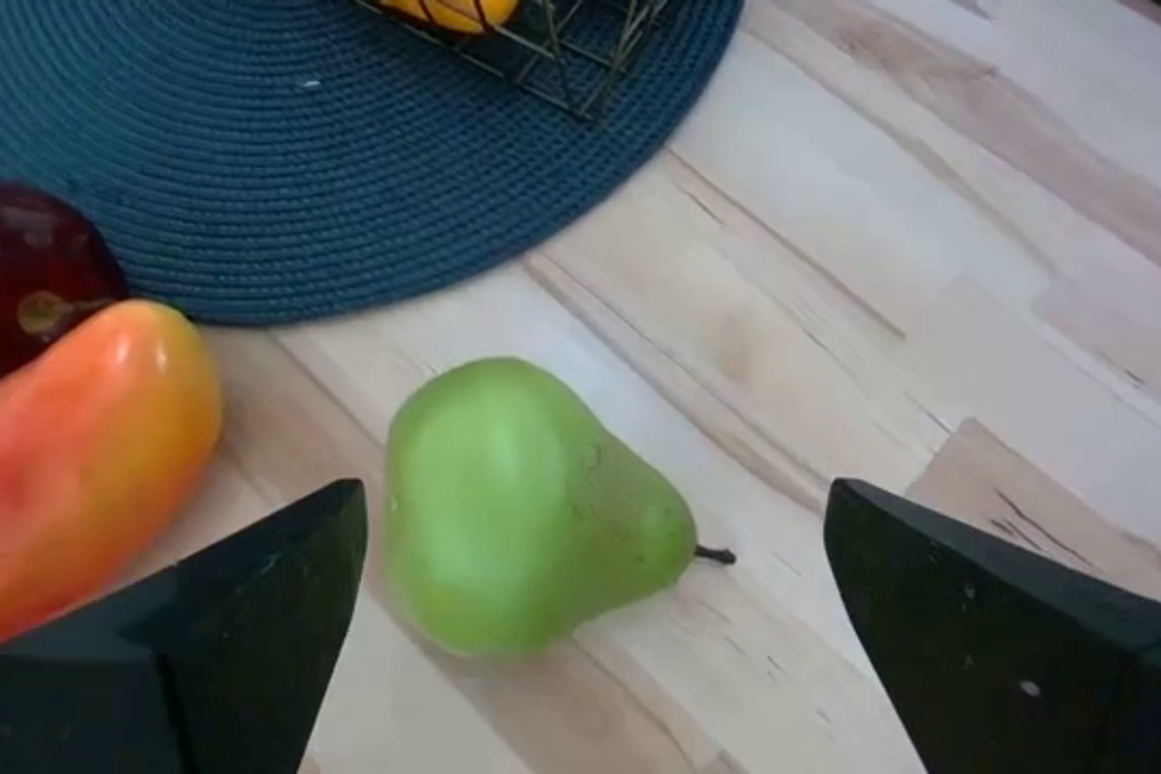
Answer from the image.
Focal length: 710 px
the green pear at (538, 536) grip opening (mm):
65
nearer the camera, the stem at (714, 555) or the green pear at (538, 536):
green pear
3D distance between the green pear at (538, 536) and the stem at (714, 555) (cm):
8
